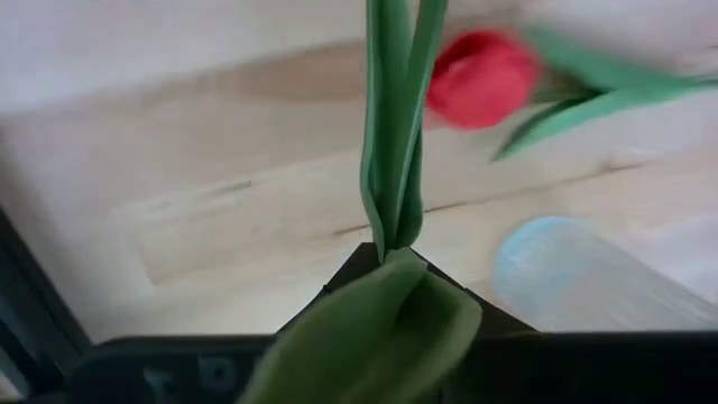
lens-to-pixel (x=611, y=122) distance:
18.6 centimeters
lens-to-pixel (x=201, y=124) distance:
15.6 centimeters
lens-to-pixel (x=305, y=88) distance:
15.6 centimeters
